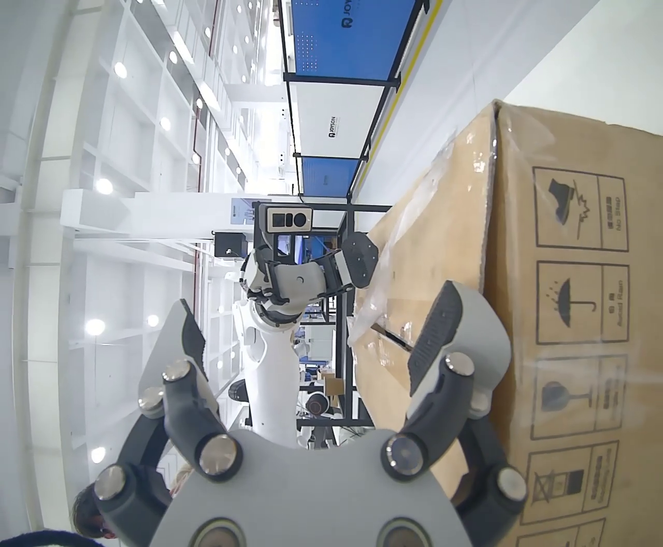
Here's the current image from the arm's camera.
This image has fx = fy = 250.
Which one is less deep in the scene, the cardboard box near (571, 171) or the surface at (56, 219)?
the cardboard box near (571, 171)
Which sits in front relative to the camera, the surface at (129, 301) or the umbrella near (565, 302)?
the umbrella near (565, 302)
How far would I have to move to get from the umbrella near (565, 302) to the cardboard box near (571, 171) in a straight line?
2.1 inches
